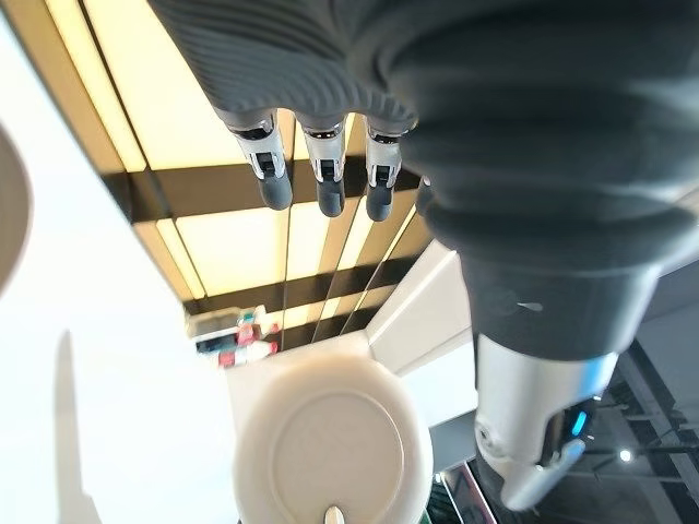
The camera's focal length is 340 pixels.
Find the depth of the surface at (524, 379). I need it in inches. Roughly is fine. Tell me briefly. Roughly 3 inches from the viewpoint.
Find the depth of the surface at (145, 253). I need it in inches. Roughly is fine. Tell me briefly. Roughly 34 inches from the viewpoint.
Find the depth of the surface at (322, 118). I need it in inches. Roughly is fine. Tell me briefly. Roughly 4 inches from the viewpoint.
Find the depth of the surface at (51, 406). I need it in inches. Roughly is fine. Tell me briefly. Roughly 10 inches from the viewpoint.
